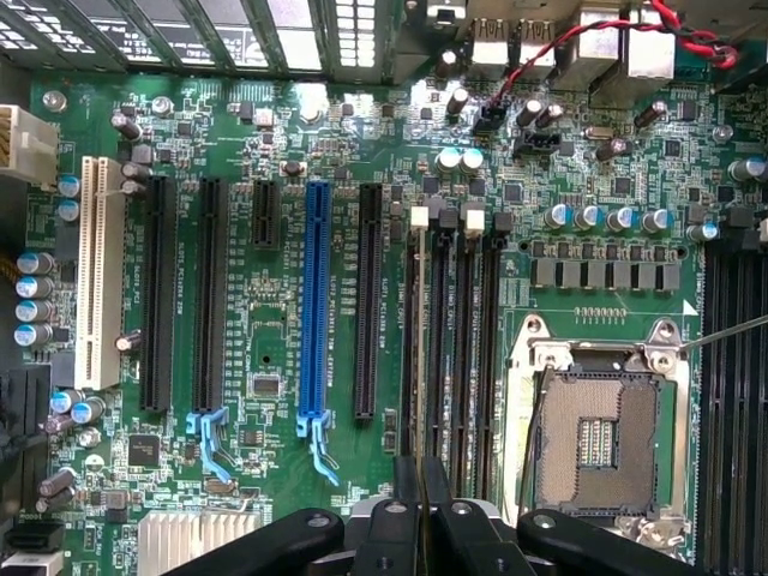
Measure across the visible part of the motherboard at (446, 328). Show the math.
Physical span ~ 27.3 cm
Opposite edges: (27, 323), (701, 332)
Apparent span = sqrt((701 - 27)**2 + (332 - 323)**2) = 674 px
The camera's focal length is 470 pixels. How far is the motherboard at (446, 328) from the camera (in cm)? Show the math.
Depth = focal length * physical span / apparent span = 470 * 27.3 / 674 = 19.0 cm
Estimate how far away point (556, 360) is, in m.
0.19
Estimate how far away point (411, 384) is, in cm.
19.2
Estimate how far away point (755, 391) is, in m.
0.20
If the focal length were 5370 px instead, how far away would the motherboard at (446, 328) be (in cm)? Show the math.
Depth = focal length * physical span / apparent span = 5370 * 27.3 / 674 = 217.5 cm
